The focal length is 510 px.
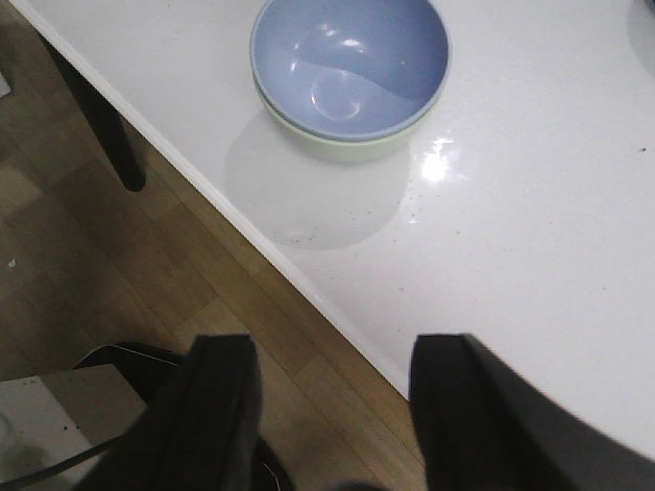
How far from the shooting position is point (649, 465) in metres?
0.068

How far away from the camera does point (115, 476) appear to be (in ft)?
0.242

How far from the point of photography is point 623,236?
375 mm

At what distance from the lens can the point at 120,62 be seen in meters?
0.425

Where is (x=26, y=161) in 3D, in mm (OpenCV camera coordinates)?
(-753, -212, 1287)

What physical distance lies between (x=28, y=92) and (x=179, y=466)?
1569 millimetres

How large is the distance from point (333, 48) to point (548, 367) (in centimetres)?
27.6

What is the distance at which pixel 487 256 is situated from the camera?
36.6 centimetres

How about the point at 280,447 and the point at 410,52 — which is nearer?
the point at 410,52

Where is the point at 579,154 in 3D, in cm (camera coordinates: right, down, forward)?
(19.5, -7.0, 40.1)

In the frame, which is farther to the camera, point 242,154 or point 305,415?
point 305,415

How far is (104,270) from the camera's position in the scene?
118.0 cm

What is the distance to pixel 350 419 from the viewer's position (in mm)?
1059

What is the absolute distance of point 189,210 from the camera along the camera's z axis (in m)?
1.233

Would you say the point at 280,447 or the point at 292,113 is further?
the point at 280,447

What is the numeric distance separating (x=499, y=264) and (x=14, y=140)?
1348mm

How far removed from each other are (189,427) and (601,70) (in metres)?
0.469

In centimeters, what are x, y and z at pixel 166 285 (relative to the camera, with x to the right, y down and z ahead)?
(-36.6, 9.0, 116.7)

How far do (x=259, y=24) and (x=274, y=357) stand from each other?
0.855 metres

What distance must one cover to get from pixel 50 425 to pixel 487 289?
0.553 meters

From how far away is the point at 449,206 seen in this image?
0.380 metres

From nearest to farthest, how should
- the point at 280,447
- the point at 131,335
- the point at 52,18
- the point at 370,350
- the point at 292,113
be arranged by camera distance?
the point at 370,350 < the point at 292,113 < the point at 52,18 < the point at 280,447 < the point at 131,335

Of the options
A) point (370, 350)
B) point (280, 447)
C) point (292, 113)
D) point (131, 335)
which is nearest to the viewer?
point (370, 350)
